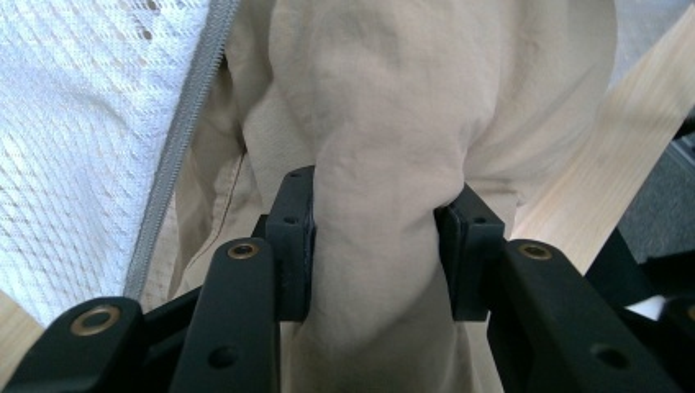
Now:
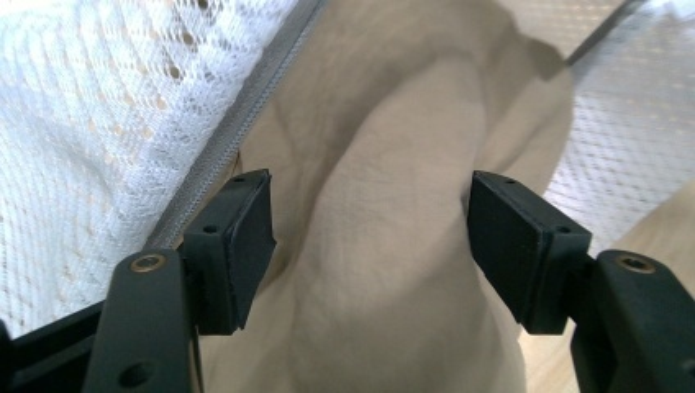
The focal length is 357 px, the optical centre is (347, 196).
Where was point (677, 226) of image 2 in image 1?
[606, 132]
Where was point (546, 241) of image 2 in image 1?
on the gripper
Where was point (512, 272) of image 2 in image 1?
on the gripper
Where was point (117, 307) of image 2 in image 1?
on the gripper
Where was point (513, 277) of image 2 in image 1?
on the gripper
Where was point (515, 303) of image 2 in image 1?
on the gripper
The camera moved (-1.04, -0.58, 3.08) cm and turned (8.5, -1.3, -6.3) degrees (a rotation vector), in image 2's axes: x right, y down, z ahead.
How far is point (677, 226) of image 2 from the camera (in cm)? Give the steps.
In image 1: (606, 132)
Lens distortion: small
Without the rotation = (606, 132) rotated by (-8.5, 1.3, 6.3) degrees = (619, 214)
Disparity in x = 619 - 677 = -58 px
Pixels from centre = 619 - 347 = 272 px
Depth = (focal length * move right - pixels from centre * move ahead) / disparity = (357 * (-1.04) - 272 * 3.08) / (-58) = (-371.28 - 837.76) / (-58) = -1209.04 / (-58) = 20.8 cm
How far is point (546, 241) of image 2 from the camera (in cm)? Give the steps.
In image 1: it moves with the camera, so can't triangulate
Depth by eye ~ 7.2 cm
